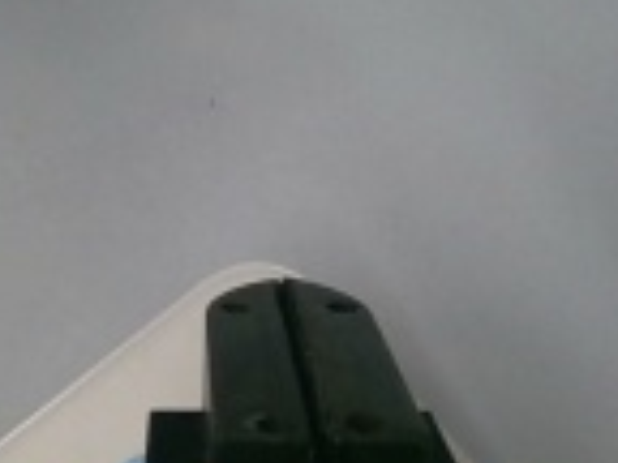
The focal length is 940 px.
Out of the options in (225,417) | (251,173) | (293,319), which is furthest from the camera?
(251,173)

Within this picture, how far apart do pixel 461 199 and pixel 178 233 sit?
0.050 m

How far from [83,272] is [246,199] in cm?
3.3

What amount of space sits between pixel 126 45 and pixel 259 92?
3.2 centimetres

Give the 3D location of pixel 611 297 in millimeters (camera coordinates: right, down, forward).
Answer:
(46, 11, 153)

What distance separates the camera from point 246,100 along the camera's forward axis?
7.03 inches

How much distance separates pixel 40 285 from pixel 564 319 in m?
0.091

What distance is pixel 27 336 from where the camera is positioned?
0.166 metres

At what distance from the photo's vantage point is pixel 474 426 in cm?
14.7

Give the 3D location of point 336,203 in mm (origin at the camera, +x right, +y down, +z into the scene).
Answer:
(4, -5, 167)

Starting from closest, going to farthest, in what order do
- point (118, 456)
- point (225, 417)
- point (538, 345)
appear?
1. point (225, 417)
2. point (118, 456)
3. point (538, 345)

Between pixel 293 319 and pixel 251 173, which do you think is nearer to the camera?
pixel 293 319

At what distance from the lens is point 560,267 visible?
0.156 meters

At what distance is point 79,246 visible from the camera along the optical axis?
17.2cm

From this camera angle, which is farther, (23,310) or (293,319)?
(23,310)

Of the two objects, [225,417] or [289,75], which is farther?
[289,75]

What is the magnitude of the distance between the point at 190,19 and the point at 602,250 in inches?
3.55

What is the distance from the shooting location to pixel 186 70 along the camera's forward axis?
184 mm

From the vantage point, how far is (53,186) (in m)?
0.178

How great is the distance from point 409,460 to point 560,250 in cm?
9.0

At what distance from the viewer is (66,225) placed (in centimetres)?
17.4

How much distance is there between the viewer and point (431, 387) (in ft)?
0.495

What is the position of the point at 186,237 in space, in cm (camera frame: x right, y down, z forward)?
(-2.3, 0.1, 16.9)
